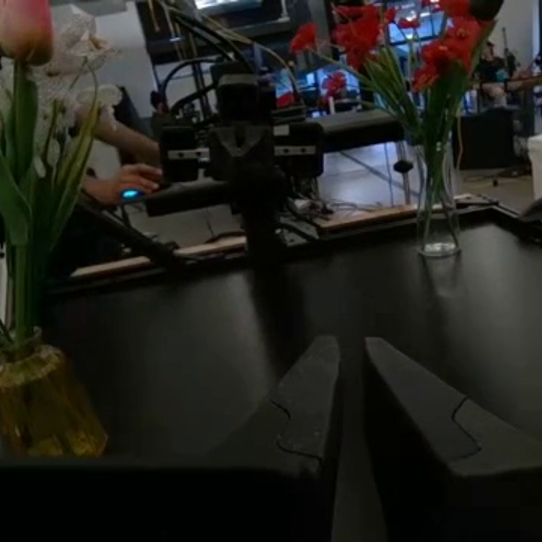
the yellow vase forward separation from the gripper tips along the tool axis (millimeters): 185
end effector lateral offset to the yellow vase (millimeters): left 192
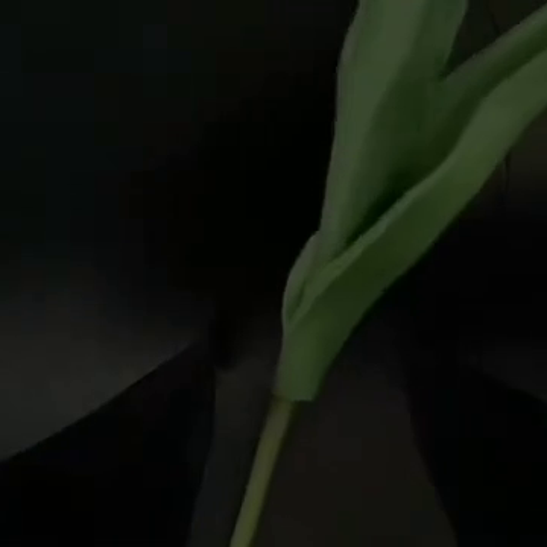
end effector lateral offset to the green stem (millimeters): left 7
